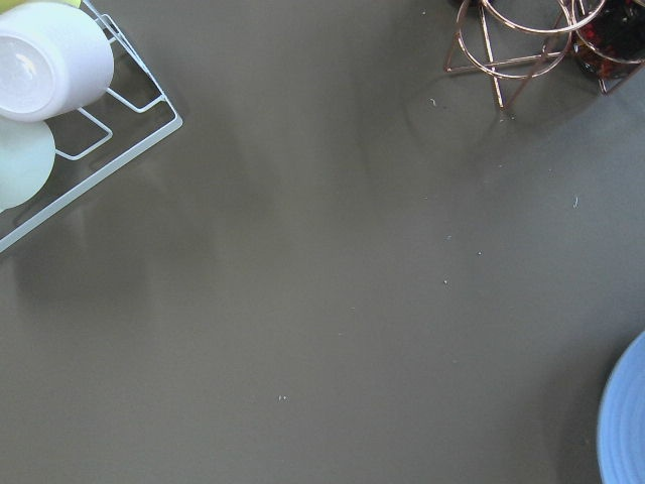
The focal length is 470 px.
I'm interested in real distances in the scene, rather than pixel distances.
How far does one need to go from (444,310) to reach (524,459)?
0.423 feet

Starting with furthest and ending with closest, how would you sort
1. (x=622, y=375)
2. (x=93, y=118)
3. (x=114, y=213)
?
(x=114, y=213)
(x=93, y=118)
(x=622, y=375)

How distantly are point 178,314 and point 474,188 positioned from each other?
27.2 centimetres

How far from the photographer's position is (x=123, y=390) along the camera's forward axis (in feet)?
1.282

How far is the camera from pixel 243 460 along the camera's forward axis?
0.377m

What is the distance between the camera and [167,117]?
1.387ft

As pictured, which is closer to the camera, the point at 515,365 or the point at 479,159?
the point at 515,365

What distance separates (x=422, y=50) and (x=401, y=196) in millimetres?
135

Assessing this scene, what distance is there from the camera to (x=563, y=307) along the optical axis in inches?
14.93

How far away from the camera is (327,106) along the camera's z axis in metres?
0.417

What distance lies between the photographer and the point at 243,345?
390 mm

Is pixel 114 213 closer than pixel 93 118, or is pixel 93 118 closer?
pixel 93 118

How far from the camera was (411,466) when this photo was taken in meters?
0.368

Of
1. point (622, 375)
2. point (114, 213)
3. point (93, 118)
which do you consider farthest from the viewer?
point (114, 213)

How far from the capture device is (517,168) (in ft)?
1.305

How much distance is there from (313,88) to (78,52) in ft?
0.631

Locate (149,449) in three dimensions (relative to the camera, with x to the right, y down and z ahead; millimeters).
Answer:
(-142, 167, 382)

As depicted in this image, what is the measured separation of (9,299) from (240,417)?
229mm

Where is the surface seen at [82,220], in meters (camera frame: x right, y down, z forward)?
(-0.214, -0.022, 0.416)

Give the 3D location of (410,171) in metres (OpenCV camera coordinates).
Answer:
(0.075, -0.063, 0.403)

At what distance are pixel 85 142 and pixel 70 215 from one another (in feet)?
0.220

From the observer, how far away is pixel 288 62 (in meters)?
0.425
